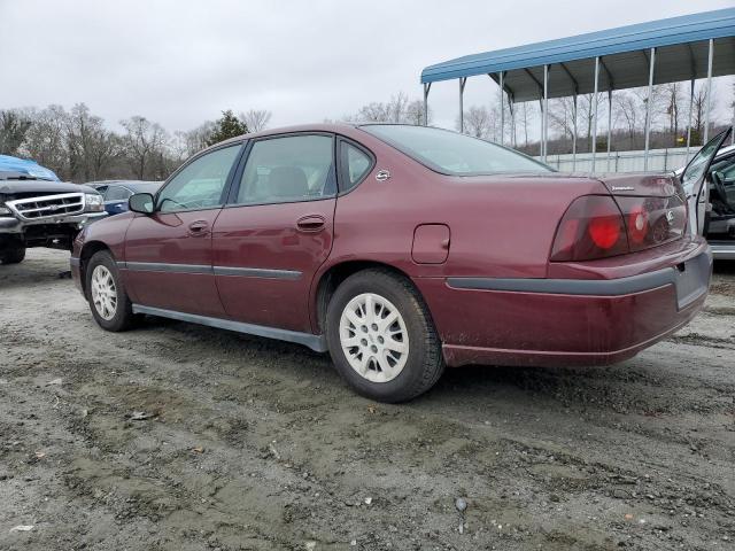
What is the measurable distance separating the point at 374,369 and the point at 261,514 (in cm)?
112

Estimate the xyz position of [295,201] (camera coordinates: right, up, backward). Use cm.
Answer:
(-42, 43, -334)

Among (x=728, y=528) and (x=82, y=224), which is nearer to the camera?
(x=728, y=528)

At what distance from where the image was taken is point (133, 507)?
2162 millimetres

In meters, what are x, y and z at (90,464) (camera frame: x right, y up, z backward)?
(-1.22, -0.83, -2.52)

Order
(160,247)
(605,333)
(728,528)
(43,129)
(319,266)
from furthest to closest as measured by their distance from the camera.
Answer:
1. (43,129)
2. (160,247)
3. (319,266)
4. (605,333)
5. (728,528)

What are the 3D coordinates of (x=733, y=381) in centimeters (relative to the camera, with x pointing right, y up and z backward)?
(208, -60, -327)

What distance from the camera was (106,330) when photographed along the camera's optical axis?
498cm

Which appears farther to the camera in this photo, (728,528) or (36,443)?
(36,443)

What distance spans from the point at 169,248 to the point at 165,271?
0.59 ft

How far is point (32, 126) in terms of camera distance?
5391cm

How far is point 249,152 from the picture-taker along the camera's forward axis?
3.82 metres

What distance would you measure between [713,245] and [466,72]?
24.1 feet

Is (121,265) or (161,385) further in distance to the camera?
(121,265)

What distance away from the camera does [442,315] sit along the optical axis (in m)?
2.71

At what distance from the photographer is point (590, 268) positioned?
236 centimetres

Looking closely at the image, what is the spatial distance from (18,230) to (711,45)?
11.2 meters

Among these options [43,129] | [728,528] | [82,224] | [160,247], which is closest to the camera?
[728,528]

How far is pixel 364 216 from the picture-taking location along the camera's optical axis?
9.76 ft

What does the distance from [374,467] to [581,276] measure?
1171 mm

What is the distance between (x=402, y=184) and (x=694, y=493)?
1805 mm

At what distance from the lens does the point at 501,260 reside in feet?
8.25

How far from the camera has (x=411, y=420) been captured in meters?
2.85
